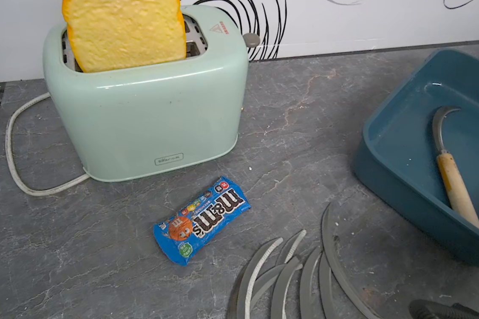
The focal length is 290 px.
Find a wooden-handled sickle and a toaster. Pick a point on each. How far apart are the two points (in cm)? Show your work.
Wooden-handled sickle: pixel (451, 177), depth ≈ 42.2 cm
Toaster: pixel (151, 119), depth ≈ 31.7 cm
Offset in the image plane ≈ 42.4 cm
Depth offset = 42.2 − 31.7 = 10.5 cm
Straight-line distance = √(offset in the image plane² + depth offset²) = √(42.4² + 10.5²) = 43.7 cm
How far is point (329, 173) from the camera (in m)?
0.441
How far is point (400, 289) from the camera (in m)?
0.355
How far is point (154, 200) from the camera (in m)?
0.393
